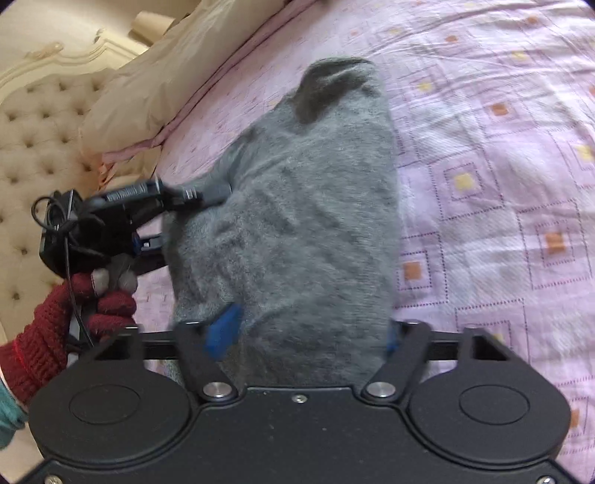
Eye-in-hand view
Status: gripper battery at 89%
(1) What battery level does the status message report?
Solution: 89%
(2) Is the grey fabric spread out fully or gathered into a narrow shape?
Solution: It is gathered into a narrow shape.
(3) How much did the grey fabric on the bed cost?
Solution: Can't tell from the photo.
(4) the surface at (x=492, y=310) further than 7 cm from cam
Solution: Yep
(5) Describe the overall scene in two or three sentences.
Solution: A grey piece of fabric lies on a bed covered with a lavender sheet patterned with small squares. A black gripper is at the bottom edge, and a hand in a red knitted glove holds another black device at the left. A cream pillow and a tufted headboard are in the background.
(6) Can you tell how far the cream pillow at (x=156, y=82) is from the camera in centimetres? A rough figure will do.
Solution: ~57 cm
